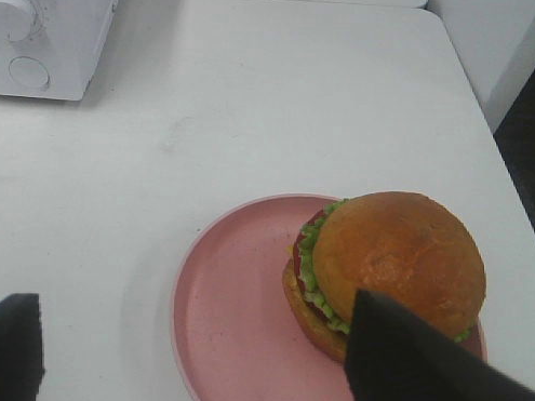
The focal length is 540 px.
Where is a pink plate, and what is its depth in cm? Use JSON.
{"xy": [227, 321], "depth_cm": 38.3}
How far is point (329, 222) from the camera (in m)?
0.34
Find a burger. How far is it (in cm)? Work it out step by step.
Pixel: (387, 268)
Opposite edges: (285, 291), (480, 256)
Apparent size = √((480 − 285)² + (291 − 256)²) = 198 px
Actual size ≈ 12.1 cm
Distance from the camera = focal length × actual size / apparent size = 540 × 12.1 / 198 = 33.0 cm
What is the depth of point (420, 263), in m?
0.30
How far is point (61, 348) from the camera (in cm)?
37.5
